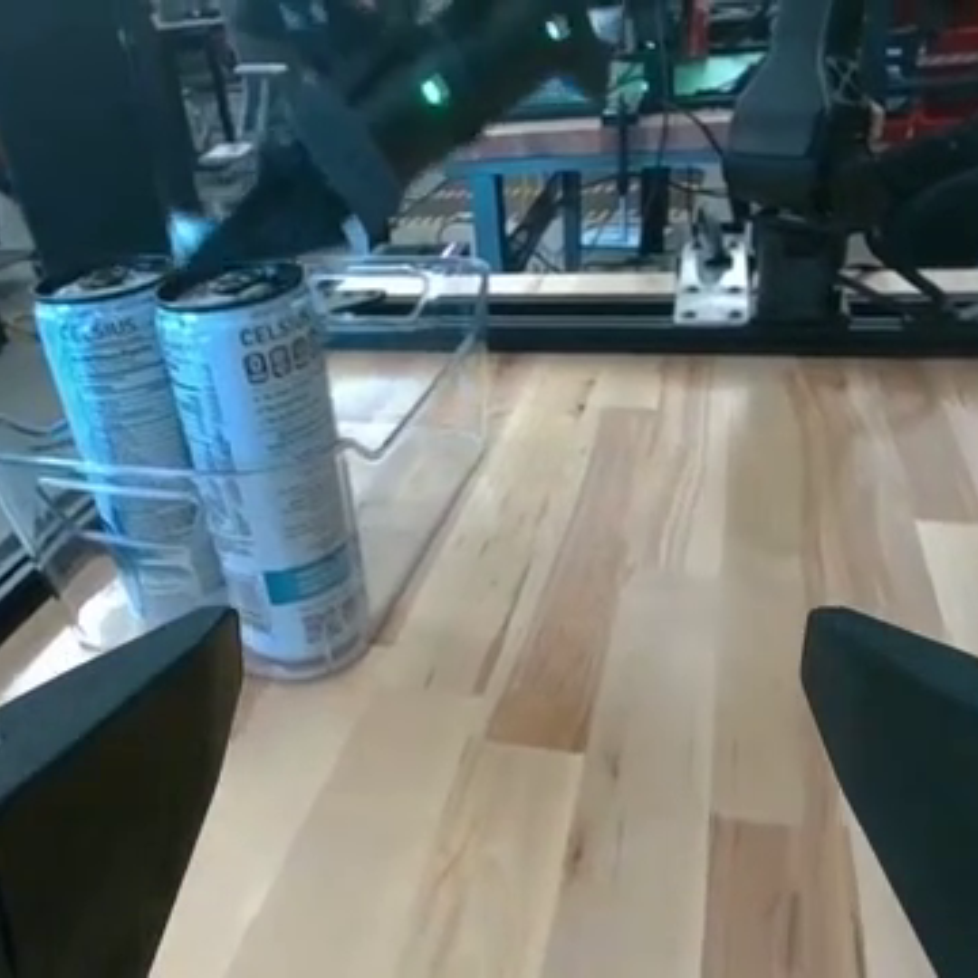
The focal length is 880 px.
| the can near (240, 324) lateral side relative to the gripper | Left |
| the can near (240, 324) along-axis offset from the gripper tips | 20.6 cm |
